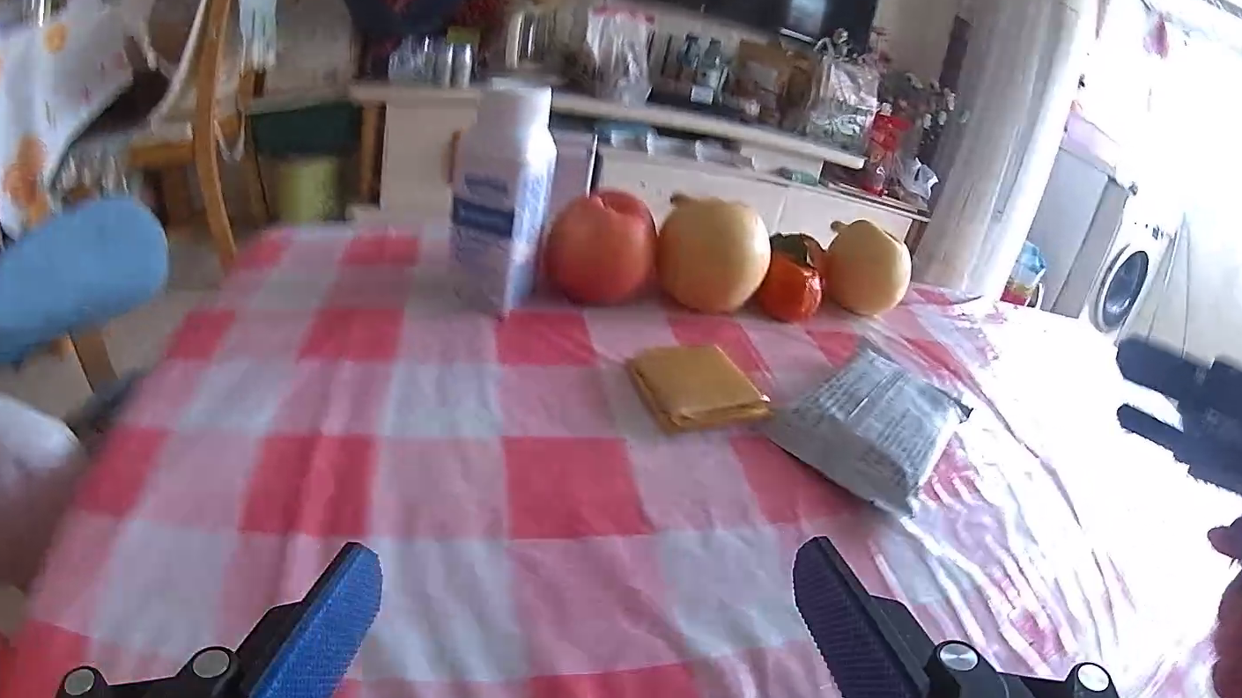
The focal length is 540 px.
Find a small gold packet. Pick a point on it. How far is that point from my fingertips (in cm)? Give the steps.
Where the fingertips would meet: pixel (590, 540), depth ~ 13.1 cm
Small gold packet: pixel (696, 386), depth ~ 27.0 cm
Ahead = object depth - fingertip depth = 27.0 - 13.1 = 13.9 cm
Right of the fingertips ~ 5.3 cm
Down from the fingertips ~ -4.1 cm
Distance = sqrt(ahead**2 + right**2 + down**2) = sqrt(13.9**2 + 5.3**2 + (-4.1)**2) = 15.4 cm
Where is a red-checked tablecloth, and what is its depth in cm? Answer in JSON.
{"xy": [500, 486], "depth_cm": 21.6}
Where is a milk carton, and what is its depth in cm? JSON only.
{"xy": [505, 195], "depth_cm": 27.2}
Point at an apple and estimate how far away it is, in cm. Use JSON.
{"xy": [602, 248], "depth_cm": 31.4}
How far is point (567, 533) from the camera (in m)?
0.203
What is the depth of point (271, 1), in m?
0.841
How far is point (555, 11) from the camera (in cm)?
114.8
